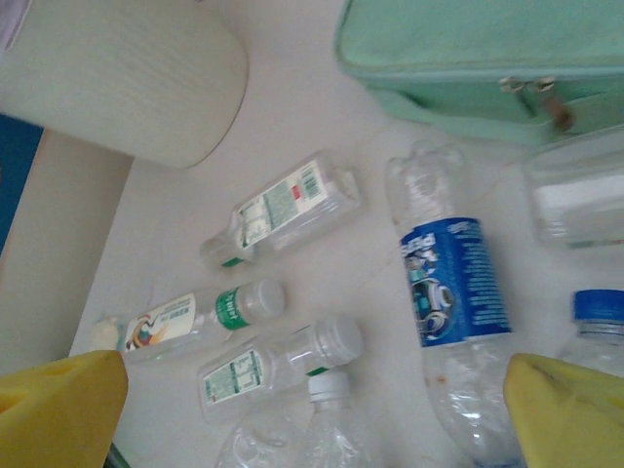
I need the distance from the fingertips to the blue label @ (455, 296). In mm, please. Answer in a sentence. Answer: The separation between the fingertips and the blue label @ (455, 296) measures 167 mm.
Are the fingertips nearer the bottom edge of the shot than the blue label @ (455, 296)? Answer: Yes.
